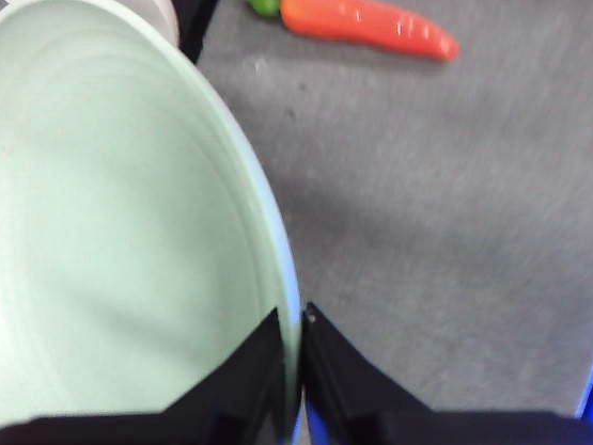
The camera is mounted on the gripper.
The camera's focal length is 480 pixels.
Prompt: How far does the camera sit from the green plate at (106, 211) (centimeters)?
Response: About 19.2 centimeters from the camera.

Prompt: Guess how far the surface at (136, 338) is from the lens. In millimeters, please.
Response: Its depth is about 193 millimeters.

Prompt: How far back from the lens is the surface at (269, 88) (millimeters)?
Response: Estimated at 409 millimeters.

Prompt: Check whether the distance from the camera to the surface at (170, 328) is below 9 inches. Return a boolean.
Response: True

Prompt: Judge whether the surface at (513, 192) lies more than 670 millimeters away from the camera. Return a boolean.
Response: False

